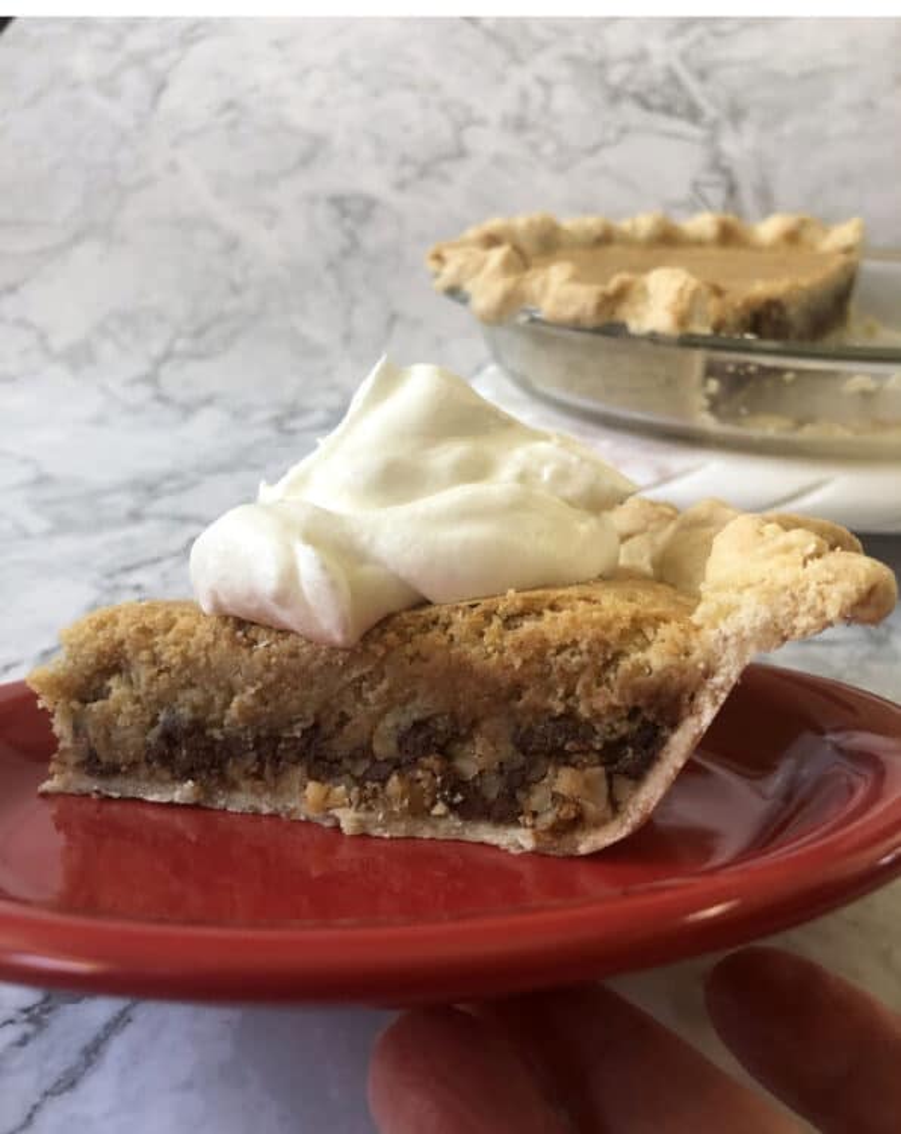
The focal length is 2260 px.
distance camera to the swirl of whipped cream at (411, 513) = 31.1 cm
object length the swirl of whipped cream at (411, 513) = 6.0 cm
